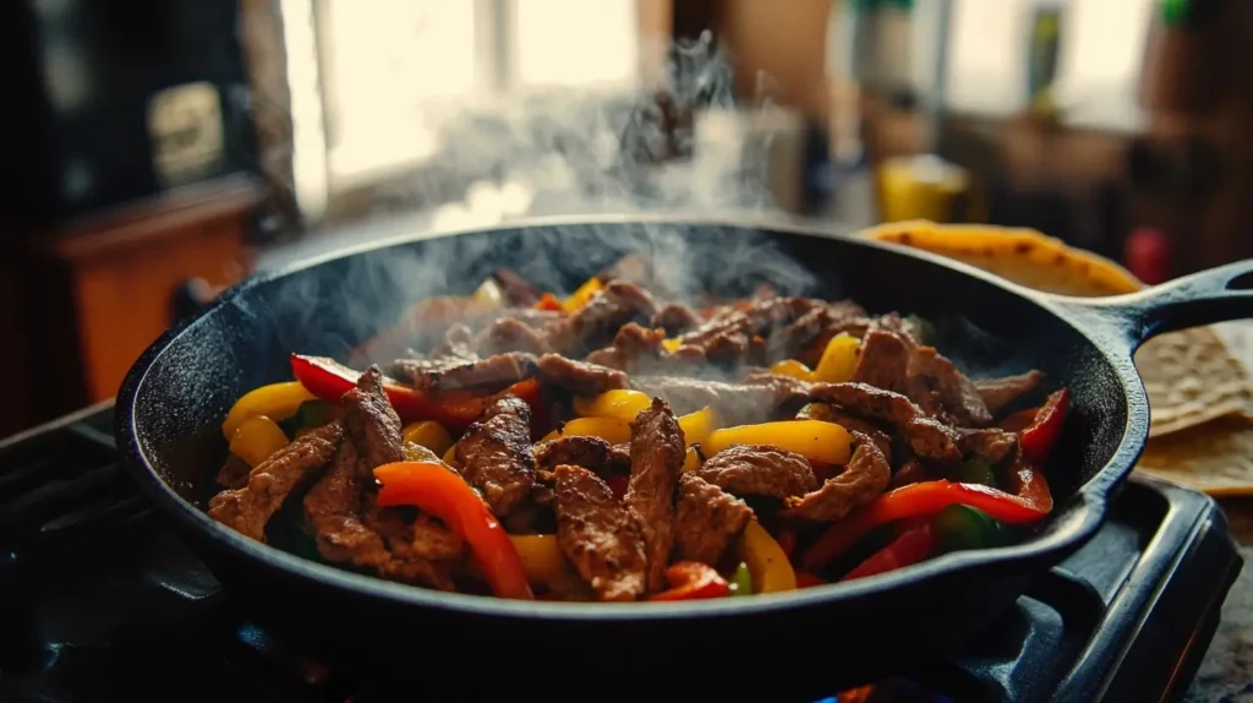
Query: How long is it, the skillet rim at 663,611?
Result: 10.3 inches
Query: Please report the distance between the lens and the cooked meat at 656,484.
Result: 18.1 inches
